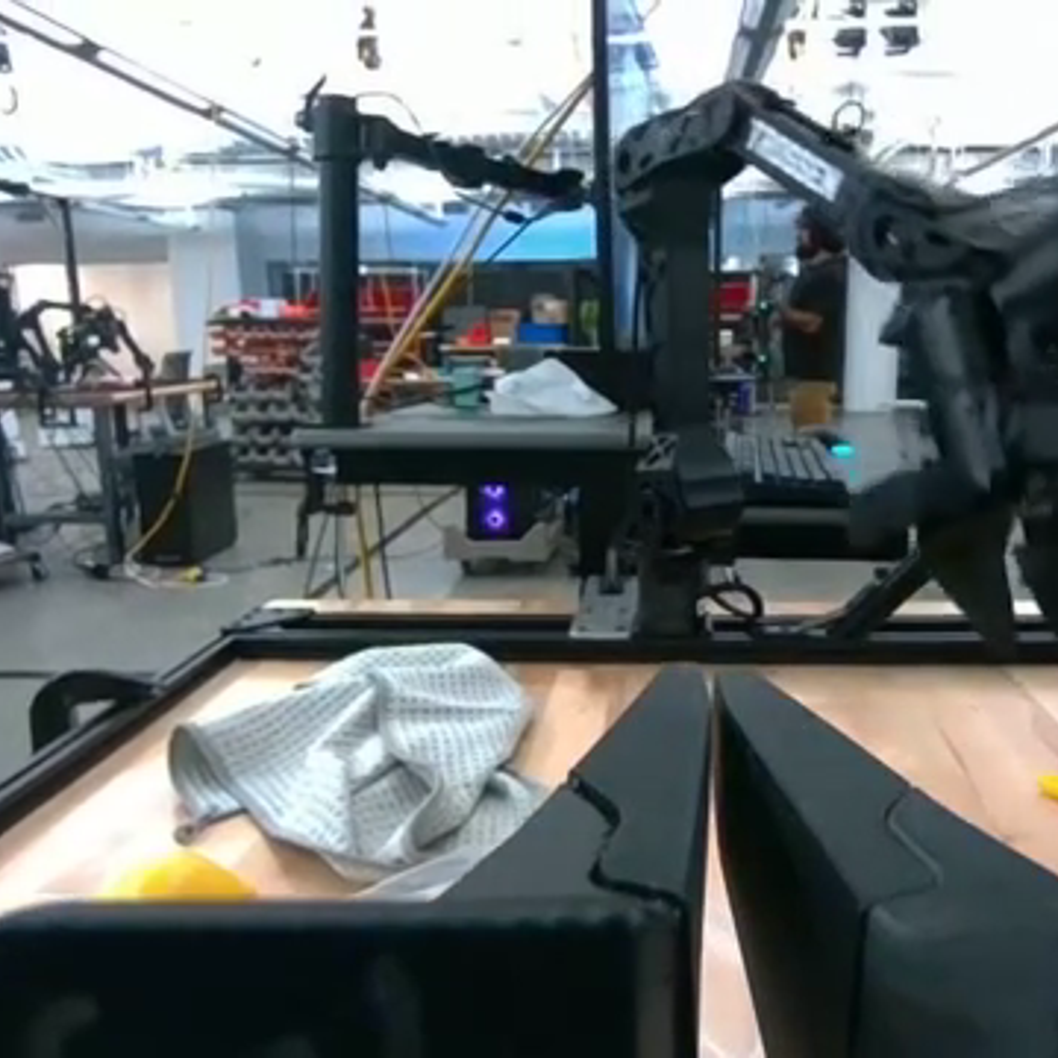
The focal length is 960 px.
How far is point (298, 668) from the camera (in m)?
0.790
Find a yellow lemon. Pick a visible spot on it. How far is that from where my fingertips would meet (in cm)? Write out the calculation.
Where the fingertips would meet: at (711, 705), depth ~ 11.0 cm
Yellow lemon: at (180, 877), depth ~ 41.8 cm
Ahead = object depth - fingertip depth = 41.8 - 11.0 = 30.8 cm
Right of the fingertips ~ -20.5 cm
Down from the fingertips ~ 13.1 cm
Straight-line distance = sqrt(ahead**2 + right**2 + down**2) = sqrt(30.8**2 + (-20.5)**2 + 13.1**2) = 39.2 cm
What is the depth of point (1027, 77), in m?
4.341
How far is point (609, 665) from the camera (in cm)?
77.9
